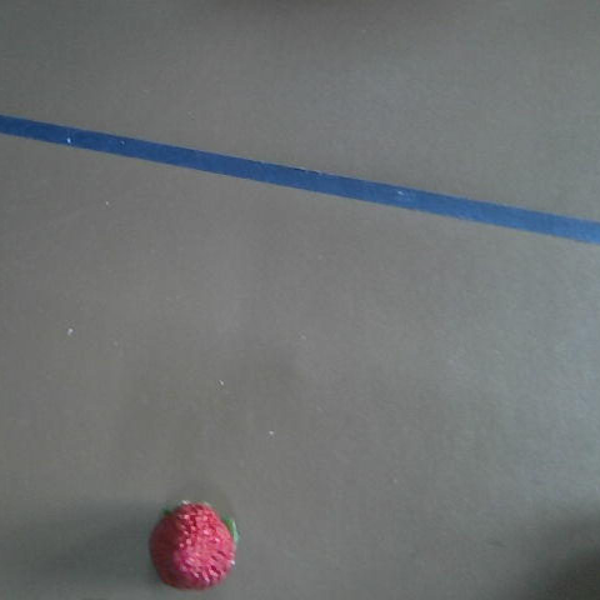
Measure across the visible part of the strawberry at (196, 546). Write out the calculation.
True span ≈ 3.3 cm
Edges: (150, 546), (235, 546)
Apparent span = 235 - 150 = 85 px
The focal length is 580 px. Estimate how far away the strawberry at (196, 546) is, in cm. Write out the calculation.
Distance = focal length * true span / apparent span = 580 * 3.3 / 85 = 22.5 cm
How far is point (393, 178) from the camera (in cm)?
27.0
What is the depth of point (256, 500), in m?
0.240
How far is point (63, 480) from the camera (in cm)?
24.9
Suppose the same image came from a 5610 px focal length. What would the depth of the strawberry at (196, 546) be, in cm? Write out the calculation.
Distance = focal length * true span / apparent span = 5610 * 3.3 / 85 = 217.8 cm
